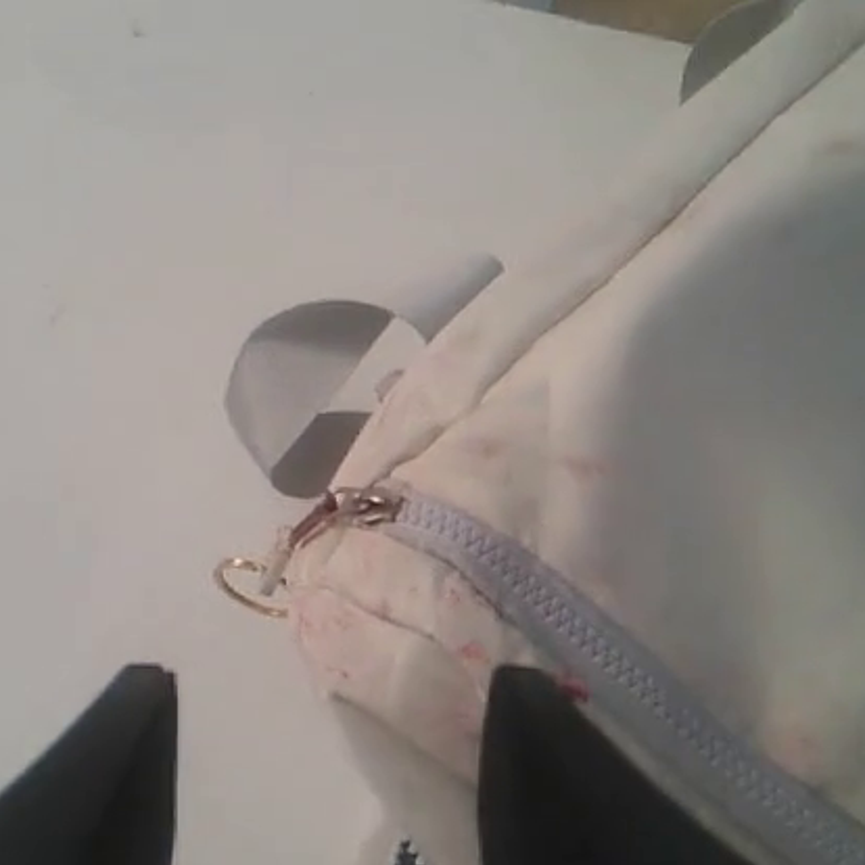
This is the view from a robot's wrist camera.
| remaining end effector advance to the bag at 744,418 (cm) | 16.5 |
| the bag at 744,418 horizontal side vs hand | right |
